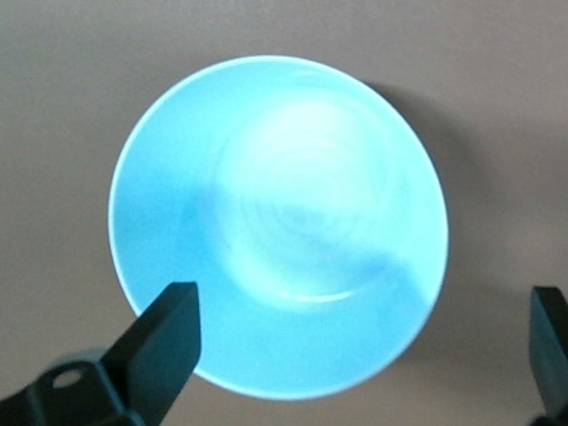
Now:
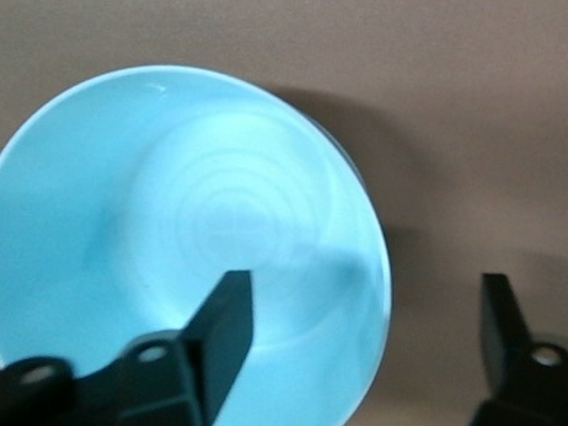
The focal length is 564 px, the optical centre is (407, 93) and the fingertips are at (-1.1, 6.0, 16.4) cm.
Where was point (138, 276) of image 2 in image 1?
[222, 238]
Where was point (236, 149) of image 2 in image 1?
[312, 130]
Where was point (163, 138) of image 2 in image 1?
[251, 121]
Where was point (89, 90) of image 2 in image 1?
[203, 79]
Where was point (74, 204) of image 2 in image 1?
[180, 177]
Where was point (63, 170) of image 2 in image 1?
[176, 146]
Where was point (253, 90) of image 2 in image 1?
[341, 78]
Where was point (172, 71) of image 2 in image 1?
[274, 62]
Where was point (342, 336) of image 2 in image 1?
[393, 291]
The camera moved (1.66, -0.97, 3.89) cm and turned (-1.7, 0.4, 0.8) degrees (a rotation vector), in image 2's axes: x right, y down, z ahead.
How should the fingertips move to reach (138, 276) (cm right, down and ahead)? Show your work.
Match in image 1: (222, 238)
Lens distortion: small
With the camera's turn undone = (222, 238) rotated by (1.7, -0.4, -0.8) degrees = (221, 223)
Parallax in x = 221 - 138 = 83 px
Pixels from centre = 221 - 407 = -186 px
Depth = (focal length * move right - pixels from centre * move ahead) / parallax = (564 * 1.66 - (-186) * 3.89) / 83 = (936.24 - (-723.54)) / 83 = 1659.78 / 83 = 20.0 cm
Right of the camera = (x - centre x) * depth / focal length = (138 - 407) * 20.0 / 564 = -9.5 cm
Down from the camera = (y - centre y) * depth / focal length = (276 - 93) * 20.0 / 564 = 6.5 cm
From the fingertips = (right, down, depth) - fingertips = (-9.5, 6.5, 20.0) - (-1.1, 6.0, 16.4) = (-8.4, 0.5, 3.6) cm
Between the fingers? no
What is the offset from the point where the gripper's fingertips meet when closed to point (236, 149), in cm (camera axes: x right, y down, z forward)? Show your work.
Match in image 1: (312, 130)
Lens distortion: small
With the camera's turn undone = (312, 130) rotated by (1.7, -0.4, -0.8) degrees = (309, 115)
Parallax in x = 309 - 236 = 73 px
Pixels from centre = 309 - 407 = -98 px
Depth = (focal length * move right - pixels from centre * move ahead) / parallax = (564 * 1.66 - (-98) * 3.89) / 73 = (936.24 - (-381.22)) / 73 = 1317.46 / 73 = 18.0 cm
Right of the camera = (x - centre x) * depth / focal length = (236 - 407) * 18.0 / 564 = -5.5 cm
Down from the camera = (y - centre y) * depth / focal length = (149 - 93) * 18.0 / 564 = 1.8 cm
From the fingertips = (right, down, depth) - fingertips = (-5.5, 1.8, 18.0) - (-1.1, 6.0, 16.4) = (-4.4, -4.2, 1.6) cm
Between the fingers? no
